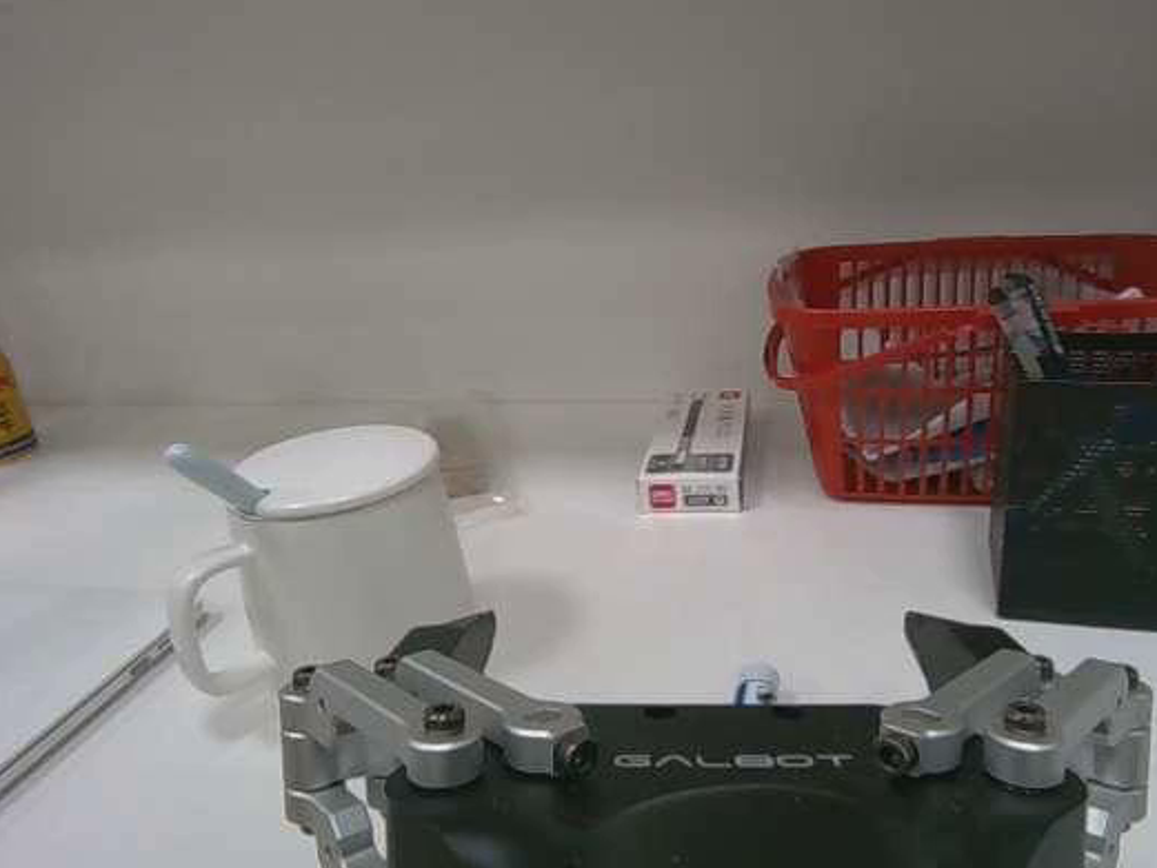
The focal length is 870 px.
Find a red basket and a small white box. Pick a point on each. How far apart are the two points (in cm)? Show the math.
Red basket: pixel (884, 323), depth ≈ 42.2 cm
Small white box: pixel (693, 467), depth ≈ 49.6 cm
Gap in the image plane ≈ 11.6 cm
Depth gap = 49.6 - 42.2 = 7.4 cm
Total distance = √(gap in the image plane² + depth gap²) = √(11.6² + 7.4²) = 13.8 cm
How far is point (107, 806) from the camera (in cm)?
31.5
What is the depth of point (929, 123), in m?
0.551
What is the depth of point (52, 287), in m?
0.747
